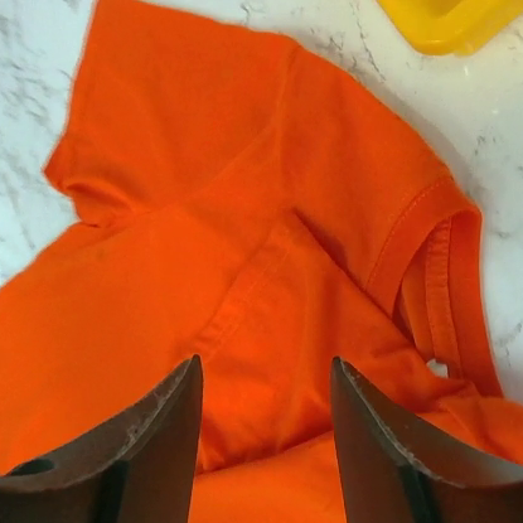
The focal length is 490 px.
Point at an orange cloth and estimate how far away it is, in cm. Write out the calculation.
Location: (271, 229)
Edges: (191, 505), (396, 117)
Span in the image = √((396 - 191)² + (505 - 117)²) = 439 px
Actual span ≈ 27.7 cm
Depth = focal length × actual span / span in the image = 490 × 27.7 / 439 = 30.9 cm
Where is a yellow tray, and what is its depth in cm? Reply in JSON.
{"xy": [437, 25], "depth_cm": 19.5}
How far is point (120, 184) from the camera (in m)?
0.36
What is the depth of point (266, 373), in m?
0.31
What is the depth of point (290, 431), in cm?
29.9
